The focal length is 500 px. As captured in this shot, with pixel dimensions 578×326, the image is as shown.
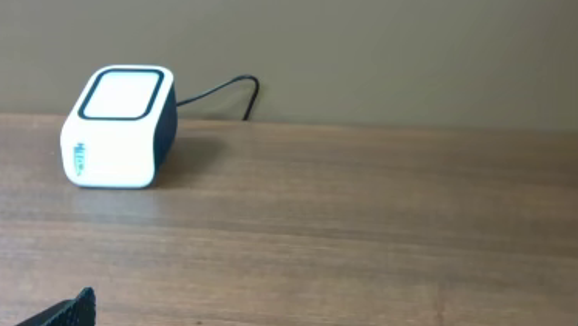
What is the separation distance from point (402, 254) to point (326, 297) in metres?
0.078

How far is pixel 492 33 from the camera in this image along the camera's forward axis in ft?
1.832

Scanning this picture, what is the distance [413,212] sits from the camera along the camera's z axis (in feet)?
1.481

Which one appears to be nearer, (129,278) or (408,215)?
(129,278)

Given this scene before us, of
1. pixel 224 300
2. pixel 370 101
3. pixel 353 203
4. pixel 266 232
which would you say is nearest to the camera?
pixel 224 300

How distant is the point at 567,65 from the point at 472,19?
0.131m

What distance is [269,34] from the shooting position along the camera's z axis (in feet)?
1.959

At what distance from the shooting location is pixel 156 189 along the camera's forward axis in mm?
502

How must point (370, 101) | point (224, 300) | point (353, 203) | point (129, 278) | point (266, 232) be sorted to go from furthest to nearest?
point (370, 101) → point (353, 203) → point (266, 232) → point (129, 278) → point (224, 300)

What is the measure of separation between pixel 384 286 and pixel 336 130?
27.7cm

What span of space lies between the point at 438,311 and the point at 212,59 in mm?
410

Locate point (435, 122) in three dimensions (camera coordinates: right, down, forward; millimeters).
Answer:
(186, -51, 621)

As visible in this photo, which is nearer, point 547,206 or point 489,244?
point 489,244

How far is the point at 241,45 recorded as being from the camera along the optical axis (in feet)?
1.996

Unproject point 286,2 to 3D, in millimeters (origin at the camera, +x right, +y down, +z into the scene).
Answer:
(-2, -186, 575)

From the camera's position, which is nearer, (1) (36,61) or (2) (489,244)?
(2) (489,244)

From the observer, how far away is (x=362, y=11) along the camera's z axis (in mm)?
568

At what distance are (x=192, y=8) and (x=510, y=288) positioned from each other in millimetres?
455

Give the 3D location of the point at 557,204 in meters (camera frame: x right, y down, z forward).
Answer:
(0.255, 0.040, 0.456)

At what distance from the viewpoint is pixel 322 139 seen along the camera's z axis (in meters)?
0.592

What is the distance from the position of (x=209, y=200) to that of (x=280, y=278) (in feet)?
0.433

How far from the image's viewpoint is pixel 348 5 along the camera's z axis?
0.567 metres

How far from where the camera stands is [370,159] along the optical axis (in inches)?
21.46
